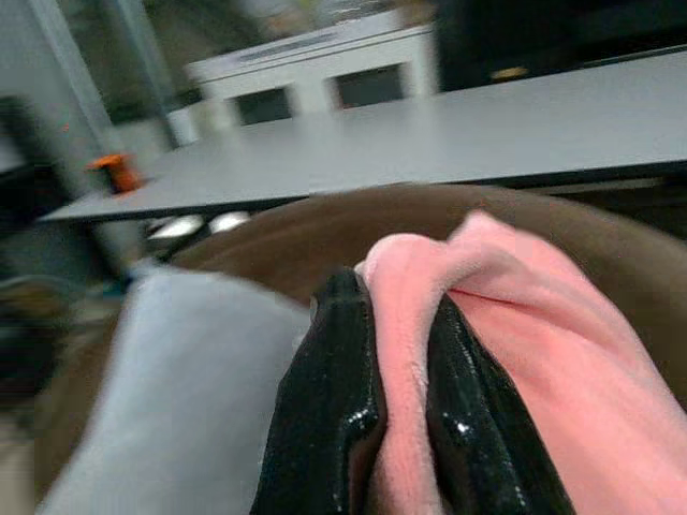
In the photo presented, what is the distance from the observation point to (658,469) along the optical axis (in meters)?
0.091

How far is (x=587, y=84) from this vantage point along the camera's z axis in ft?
3.053

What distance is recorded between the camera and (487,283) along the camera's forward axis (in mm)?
111

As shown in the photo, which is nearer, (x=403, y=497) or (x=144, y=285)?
(x=403, y=497)

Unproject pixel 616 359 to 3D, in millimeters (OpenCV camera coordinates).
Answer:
(70, 27, 111)

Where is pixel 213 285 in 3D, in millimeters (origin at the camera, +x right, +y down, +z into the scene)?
(-160, 38, 529)

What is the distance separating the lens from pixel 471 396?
60 millimetres

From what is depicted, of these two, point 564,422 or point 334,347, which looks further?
point 564,422

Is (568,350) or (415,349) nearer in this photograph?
(415,349)

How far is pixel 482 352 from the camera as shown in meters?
0.066

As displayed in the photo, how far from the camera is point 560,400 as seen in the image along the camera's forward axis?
0.329 ft

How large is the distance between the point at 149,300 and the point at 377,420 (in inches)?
21.02

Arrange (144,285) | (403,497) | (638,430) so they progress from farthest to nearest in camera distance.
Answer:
(144,285) > (638,430) > (403,497)

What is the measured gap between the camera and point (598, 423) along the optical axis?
0.097 metres

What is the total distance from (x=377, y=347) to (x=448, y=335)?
0.011 metres

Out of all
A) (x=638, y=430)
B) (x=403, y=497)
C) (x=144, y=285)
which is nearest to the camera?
(x=403, y=497)

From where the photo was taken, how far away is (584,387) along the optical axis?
0.103 metres

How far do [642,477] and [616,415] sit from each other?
0.043ft

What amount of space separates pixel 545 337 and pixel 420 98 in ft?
4.055

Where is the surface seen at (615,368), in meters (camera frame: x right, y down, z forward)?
(0.068, 0.029, 0.109)

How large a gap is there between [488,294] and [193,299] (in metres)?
0.460

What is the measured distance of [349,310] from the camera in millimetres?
72

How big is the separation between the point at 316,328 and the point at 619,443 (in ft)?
0.244
